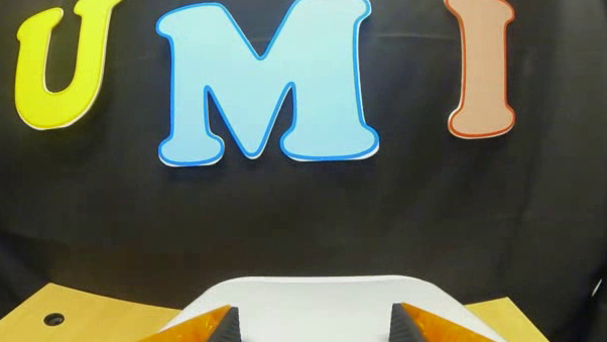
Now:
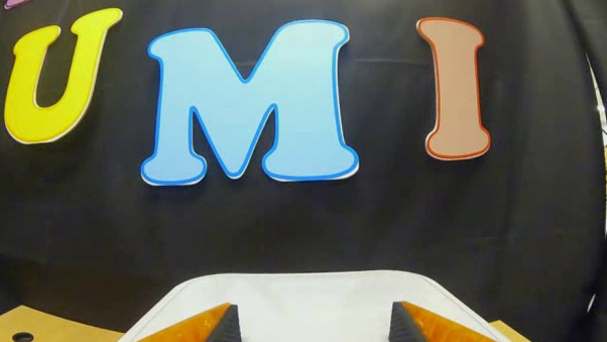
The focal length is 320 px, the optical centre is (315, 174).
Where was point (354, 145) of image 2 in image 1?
[374, 125]
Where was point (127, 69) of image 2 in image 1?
[136, 48]
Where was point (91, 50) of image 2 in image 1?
[97, 31]
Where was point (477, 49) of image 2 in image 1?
[507, 25]
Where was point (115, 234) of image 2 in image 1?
[136, 214]
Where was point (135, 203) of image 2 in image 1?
[154, 184]
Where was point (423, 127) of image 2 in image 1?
[447, 105]
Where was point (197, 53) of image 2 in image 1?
[208, 29]
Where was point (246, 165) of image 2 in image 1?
[264, 146]
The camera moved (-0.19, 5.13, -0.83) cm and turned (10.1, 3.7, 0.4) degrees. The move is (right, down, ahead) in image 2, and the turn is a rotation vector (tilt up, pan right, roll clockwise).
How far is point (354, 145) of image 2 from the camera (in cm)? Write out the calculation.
In image 1: (374, 125)
Lens distortion: too large to triangulate
Estimated depth ≈ 49.6 cm
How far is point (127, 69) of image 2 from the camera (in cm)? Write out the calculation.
In image 1: (136, 48)
Lens distortion: too large to triangulate
Estimated depth ≈ 46.8 cm
